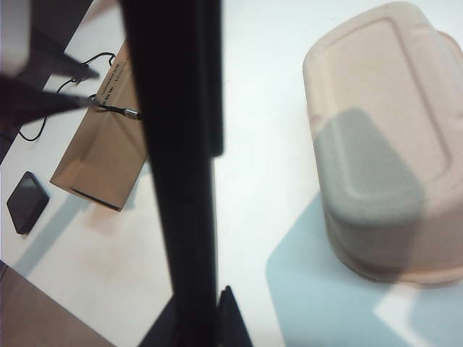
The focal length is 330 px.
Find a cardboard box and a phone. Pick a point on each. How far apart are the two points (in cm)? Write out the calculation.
Cardboard box: pixel (102, 162), depth ~ 37.7 cm
Phone: pixel (26, 204), depth ~ 57.2 cm
Difference across the image ~ 22.0 cm
Depth difference = 57.2 - 37.7 = 19.5 cm
Total distance = sqrt(difference across the image**2 + depth difference**2) = sqrt(22.0**2 + 19.5**2) = 29.4 cm
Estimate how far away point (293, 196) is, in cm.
26.2
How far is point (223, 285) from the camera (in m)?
0.265
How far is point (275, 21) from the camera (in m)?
0.377
